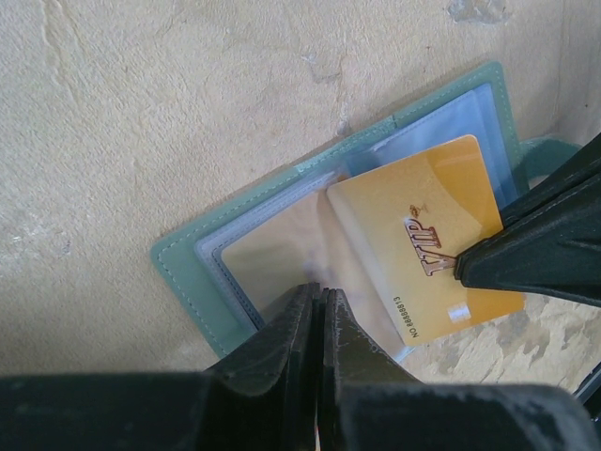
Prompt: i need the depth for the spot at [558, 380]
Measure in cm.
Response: 24.2 centimeters

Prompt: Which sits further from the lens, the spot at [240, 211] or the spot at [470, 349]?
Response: the spot at [470, 349]

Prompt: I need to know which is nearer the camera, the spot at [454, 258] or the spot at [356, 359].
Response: the spot at [356, 359]

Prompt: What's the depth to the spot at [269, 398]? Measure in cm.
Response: 4.7 centimeters

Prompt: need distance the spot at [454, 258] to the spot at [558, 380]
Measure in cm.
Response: 16.2 centimeters

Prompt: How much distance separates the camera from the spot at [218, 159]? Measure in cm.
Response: 14.2 centimeters

